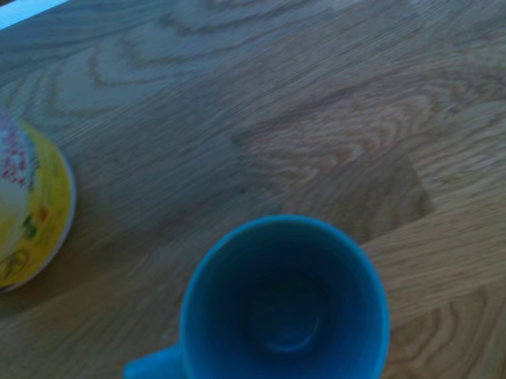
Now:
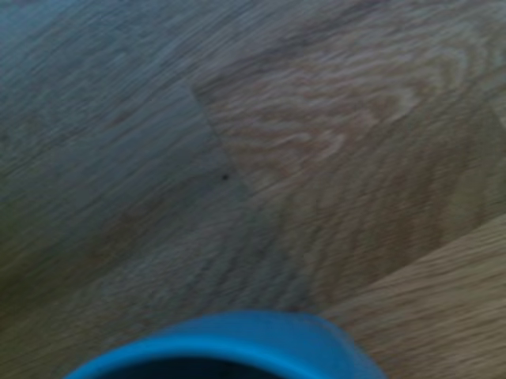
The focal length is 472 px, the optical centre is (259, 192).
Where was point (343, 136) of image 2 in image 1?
[316, 170]
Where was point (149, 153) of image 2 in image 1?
[200, 173]
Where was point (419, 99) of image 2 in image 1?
[364, 150]
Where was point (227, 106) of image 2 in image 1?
[248, 148]
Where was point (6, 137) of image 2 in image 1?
[119, 159]
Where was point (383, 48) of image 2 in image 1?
[345, 120]
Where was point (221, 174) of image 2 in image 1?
[241, 188]
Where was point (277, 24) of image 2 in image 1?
[282, 102]
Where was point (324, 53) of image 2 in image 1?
[309, 121]
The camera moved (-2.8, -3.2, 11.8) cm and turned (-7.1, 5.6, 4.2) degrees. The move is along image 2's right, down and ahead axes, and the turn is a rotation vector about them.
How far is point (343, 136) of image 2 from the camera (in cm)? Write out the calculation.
Same point in image 1: (316, 170)
Lens distortion: small
With the camera's turn undone = (316, 170) rotated by (7.1, -5.6, -4.2) degrees = (266, 109)
Shift in x = 266 - 343 = -77 px
Pixels from centre = 266 - 259 = 7 px
Depth = (focal length * move right - pixels from centre * move ahead) / shift = (472 * (-2.8) - 7 * 11.8) / (-77) = (-1321.6 - 82.6) / (-77) = -1404.2 / (-77) = 18.2 cm
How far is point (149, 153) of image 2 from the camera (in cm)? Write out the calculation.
Same point in image 1: (200, 173)
Lens distortion: small
With the camera's turn undone = (200, 173) rotated by (7.1, -5.6, -4.2) degrees = (148, 119)
Shift in y = 119 - 153 = -34 px
Pixels from centre = 119 - 192 = -73 px
Depth = (focal length * move down - pixels from centre * move ahead) / shift = (472 * (-3.2) - (-73) * 11.8) / (-34) = (-1510.4 - (-861.4)) / (-34) = -649 / (-34) = 19.1 cm
